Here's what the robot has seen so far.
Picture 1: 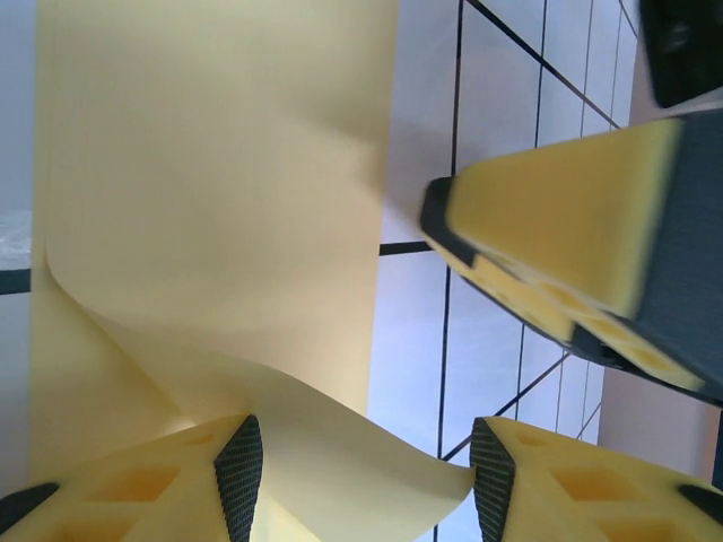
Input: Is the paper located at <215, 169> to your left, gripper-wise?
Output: Yep.
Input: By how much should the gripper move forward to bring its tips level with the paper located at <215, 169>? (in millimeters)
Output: 31
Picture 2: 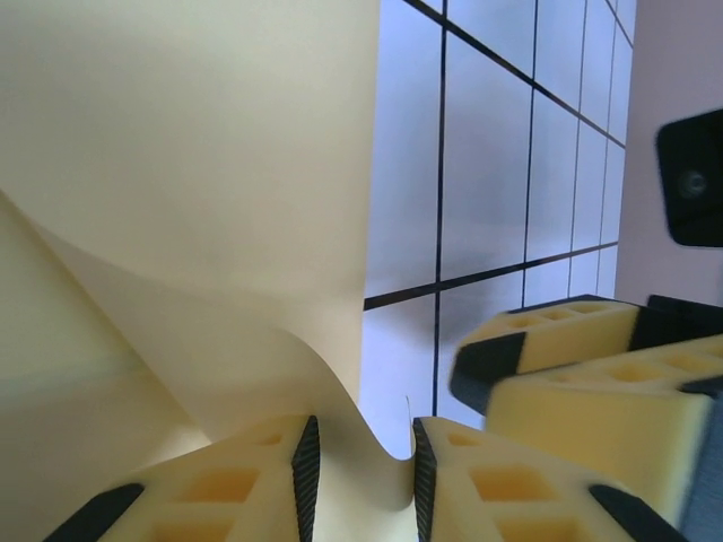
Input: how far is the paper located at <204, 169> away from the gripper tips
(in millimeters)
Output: 66
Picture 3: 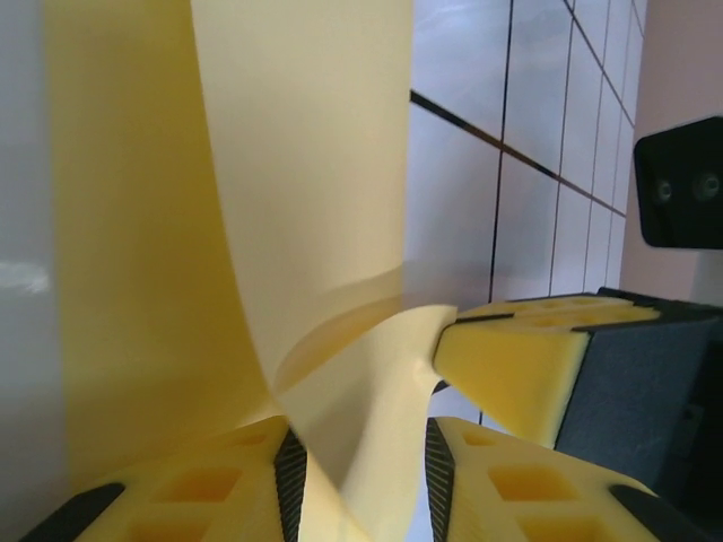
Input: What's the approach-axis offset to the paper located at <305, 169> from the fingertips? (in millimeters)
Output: 37
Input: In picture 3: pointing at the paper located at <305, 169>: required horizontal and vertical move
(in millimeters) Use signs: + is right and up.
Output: -14, +47
